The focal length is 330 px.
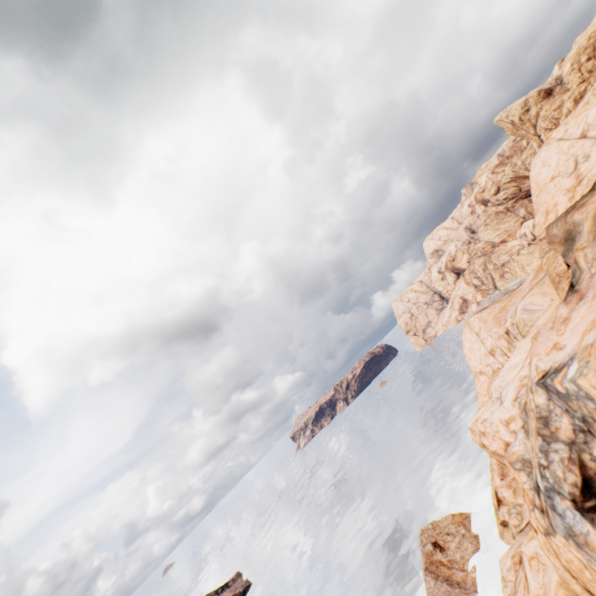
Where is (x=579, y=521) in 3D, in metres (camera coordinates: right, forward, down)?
(8.58, 9.89, 6.83)

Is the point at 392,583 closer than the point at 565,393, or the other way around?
the point at 565,393

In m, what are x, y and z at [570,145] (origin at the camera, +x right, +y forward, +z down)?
(23.74, 28.87, -13.16)

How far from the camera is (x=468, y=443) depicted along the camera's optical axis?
59.7 metres

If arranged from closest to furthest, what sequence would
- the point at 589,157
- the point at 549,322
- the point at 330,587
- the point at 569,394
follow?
the point at 569,394
the point at 549,322
the point at 589,157
the point at 330,587

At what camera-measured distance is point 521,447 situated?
1391 cm

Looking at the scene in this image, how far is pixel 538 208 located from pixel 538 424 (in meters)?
26.5

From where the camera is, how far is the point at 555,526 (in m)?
10.5

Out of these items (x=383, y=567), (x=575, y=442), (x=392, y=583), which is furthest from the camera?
(x=383, y=567)

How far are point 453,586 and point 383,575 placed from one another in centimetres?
1608

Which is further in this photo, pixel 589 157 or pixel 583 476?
pixel 589 157

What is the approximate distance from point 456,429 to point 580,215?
196ft

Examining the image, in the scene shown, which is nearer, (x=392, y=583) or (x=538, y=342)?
(x=538, y=342)

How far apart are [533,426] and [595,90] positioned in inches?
1207

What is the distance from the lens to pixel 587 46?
81.5m

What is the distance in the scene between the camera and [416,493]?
6010cm

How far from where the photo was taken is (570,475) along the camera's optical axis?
10361mm

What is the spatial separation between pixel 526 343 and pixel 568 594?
588 inches

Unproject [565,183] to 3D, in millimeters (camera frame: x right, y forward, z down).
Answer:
(23088, 28547, -9779)

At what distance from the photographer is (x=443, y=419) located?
76982 mm

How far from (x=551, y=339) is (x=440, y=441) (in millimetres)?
67907

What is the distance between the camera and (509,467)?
16.2 meters

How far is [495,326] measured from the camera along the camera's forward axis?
108 feet
